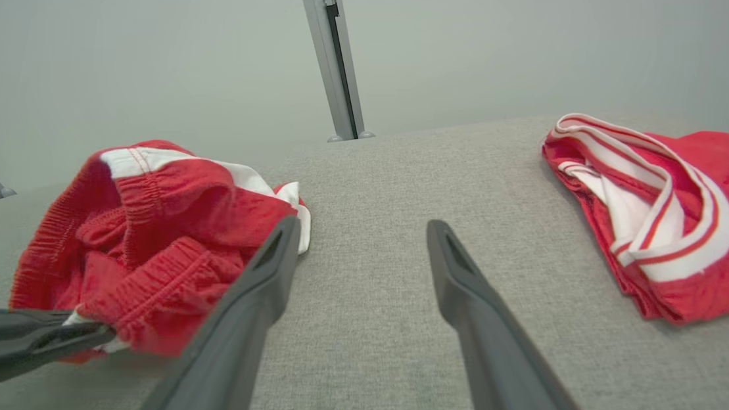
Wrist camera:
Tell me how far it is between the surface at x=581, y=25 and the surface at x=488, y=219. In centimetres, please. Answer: 52.8 cm.
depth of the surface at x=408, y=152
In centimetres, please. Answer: 34.8 cm.
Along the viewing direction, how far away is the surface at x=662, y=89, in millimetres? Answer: 586 mm.
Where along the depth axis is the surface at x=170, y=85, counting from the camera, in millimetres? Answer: 673 mm.
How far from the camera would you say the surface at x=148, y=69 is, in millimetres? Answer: 656 mm.
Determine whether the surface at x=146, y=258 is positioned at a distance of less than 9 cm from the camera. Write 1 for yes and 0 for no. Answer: 0
